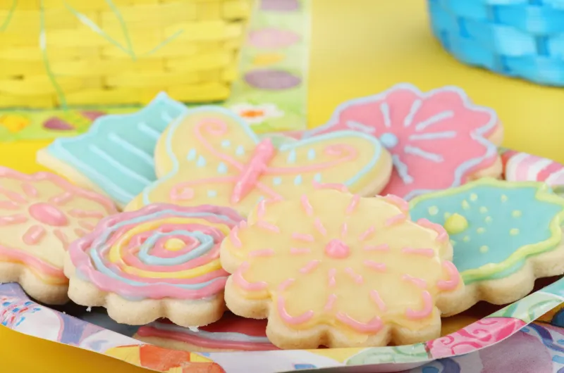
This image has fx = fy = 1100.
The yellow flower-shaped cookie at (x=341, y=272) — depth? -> Somewhere near 13.1 inches.
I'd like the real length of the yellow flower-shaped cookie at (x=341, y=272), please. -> Roughly 2.9 inches at its longest.
